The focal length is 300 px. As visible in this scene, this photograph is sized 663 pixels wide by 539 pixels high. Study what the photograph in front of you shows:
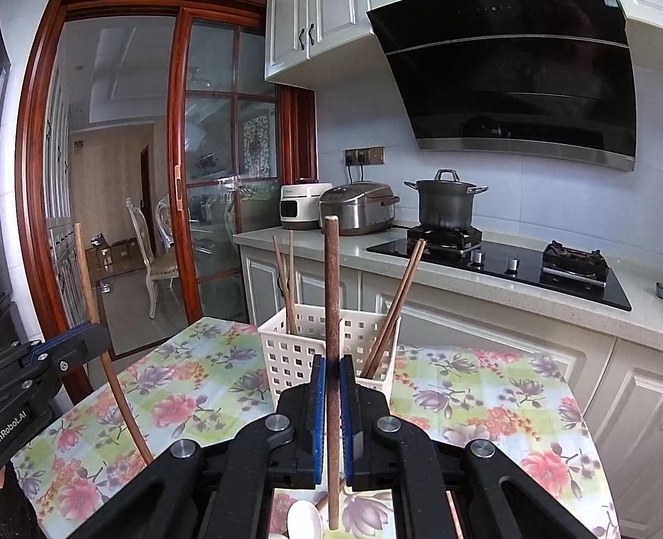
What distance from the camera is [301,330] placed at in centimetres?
39.8

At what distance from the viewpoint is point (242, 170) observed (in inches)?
62.18

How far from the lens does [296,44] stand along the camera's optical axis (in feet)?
3.76

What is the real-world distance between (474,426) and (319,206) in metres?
1.08

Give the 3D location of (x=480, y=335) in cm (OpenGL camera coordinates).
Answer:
(37.5, -16.1, -67.4)

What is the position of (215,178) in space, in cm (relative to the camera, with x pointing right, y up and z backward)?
(-61.2, 49.3, -146.7)

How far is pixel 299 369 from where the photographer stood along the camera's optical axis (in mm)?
325

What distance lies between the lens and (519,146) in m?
0.87

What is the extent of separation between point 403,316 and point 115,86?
445.8 cm

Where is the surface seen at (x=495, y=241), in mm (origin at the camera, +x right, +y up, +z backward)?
(677, 128, -1110)

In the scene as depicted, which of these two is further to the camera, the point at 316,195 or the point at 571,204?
the point at 316,195

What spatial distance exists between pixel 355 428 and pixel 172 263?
285.1 centimetres

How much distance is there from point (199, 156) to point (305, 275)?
878mm

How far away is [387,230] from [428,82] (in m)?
0.66

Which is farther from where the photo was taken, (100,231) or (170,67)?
(100,231)

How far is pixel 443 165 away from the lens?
120.9 centimetres

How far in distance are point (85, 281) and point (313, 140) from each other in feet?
5.77

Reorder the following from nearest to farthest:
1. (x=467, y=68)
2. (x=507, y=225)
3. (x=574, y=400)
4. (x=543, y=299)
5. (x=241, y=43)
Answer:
(x=574, y=400) < (x=543, y=299) < (x=467, y=68) < (x=507, y=225) < (x=241, y=43)

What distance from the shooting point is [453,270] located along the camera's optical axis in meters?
0.73

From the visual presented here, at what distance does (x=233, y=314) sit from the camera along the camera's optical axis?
1.71 m

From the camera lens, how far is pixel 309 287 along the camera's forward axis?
111.9cm

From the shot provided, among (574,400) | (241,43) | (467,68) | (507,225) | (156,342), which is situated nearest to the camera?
(574,400)

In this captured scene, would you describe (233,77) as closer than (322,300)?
No
